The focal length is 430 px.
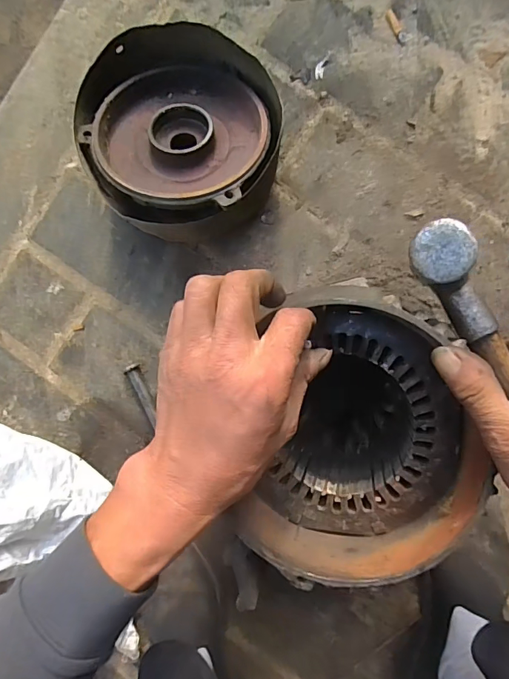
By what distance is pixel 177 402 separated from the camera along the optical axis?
25.2cm

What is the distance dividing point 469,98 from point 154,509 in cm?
60.5

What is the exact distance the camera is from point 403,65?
55.5 cm

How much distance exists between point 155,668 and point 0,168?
625mm

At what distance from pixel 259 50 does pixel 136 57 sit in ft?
0.563

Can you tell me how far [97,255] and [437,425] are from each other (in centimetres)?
46.6

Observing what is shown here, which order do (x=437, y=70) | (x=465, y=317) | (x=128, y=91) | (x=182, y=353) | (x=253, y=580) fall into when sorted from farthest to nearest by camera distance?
(x=437, y=70), (x=128, y=91), (x=253, y=580), (x=465, y=317), (x=182, y=353)

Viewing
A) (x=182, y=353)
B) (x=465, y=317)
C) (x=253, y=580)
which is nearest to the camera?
(x=182, y=353)

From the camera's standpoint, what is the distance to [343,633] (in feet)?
1.808

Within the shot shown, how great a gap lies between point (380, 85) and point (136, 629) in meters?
0.765

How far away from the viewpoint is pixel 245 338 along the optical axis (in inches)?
9.67

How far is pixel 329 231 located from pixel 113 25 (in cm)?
41.6

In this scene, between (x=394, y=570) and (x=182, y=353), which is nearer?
(x=182, y=353)

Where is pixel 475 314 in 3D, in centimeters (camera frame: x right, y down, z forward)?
(14.7, -1.7, 28.7)

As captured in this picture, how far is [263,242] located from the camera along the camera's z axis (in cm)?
56.2

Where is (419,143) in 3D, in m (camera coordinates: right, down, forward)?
(0.211, -0.251, 0.552)

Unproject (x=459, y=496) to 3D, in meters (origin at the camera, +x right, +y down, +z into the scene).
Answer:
(0.146, 0.112, 0.307)

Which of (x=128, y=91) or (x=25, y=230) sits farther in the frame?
(x=25, y=230)

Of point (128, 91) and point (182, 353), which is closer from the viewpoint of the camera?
point (182, 353)

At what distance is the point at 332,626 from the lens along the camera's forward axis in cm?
55.0

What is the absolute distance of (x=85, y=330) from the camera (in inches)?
22.81

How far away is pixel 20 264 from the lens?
59.5 centimetres

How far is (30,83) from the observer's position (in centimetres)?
59.8
